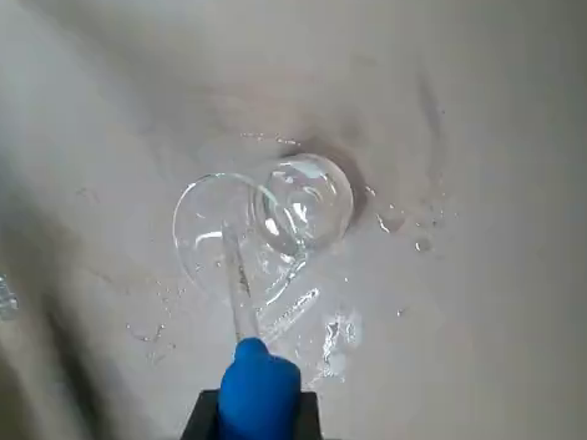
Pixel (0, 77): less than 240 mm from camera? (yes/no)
no

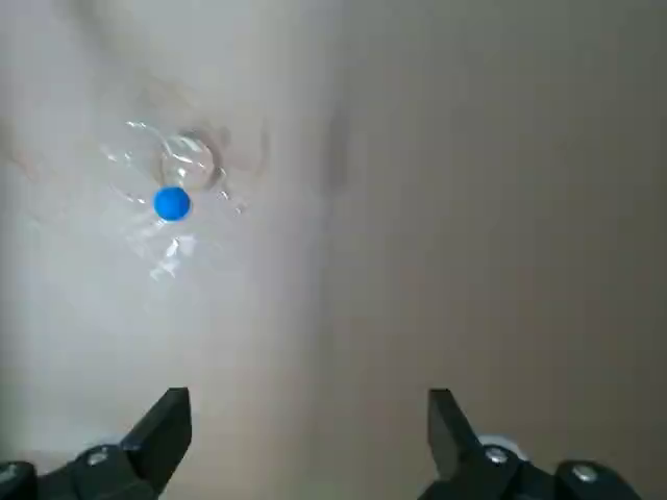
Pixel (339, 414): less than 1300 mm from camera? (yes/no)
yes

